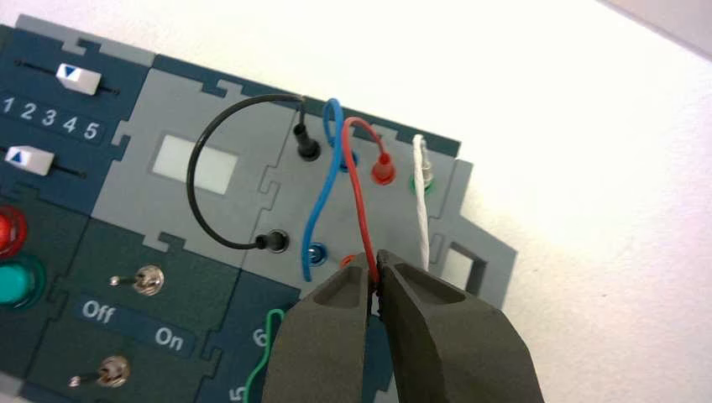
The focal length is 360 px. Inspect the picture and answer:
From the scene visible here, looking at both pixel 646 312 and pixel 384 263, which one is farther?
pixel 646 312

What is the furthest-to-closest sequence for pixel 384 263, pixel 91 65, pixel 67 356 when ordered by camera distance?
pixel 91 65 → pixel 67 356 → pixel 384 263

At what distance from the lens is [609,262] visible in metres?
0.279

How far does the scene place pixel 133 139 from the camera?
22.0cm

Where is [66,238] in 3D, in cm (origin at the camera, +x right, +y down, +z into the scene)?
(-17.4, 2.3, 21.4)

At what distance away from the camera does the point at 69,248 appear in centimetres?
21.3

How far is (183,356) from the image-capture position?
0.202 metres

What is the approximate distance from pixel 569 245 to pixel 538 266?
0.099ft

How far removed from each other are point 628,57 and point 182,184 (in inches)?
14.26

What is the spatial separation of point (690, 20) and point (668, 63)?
0.111ft

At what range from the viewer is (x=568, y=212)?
0.285 meters

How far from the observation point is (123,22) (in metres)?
0.327

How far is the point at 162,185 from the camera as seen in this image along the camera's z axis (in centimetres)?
21.5

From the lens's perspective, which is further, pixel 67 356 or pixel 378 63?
pixel 378 63

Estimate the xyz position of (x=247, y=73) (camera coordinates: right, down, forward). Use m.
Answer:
(-0.094, -0.111, 0.314)

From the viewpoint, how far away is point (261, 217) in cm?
21.0

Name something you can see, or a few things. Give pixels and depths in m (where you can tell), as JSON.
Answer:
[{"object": "empty red socket", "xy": [347, 261]}, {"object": "red wire", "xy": [358, 192]}, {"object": "blue wire", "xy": [324, 189]}, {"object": "black wire", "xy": [191, 180]}, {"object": "red plug", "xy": [384, 171], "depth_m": 0.202}, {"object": "white wire", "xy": [421, 201]}]

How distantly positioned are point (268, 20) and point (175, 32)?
8.6 cm
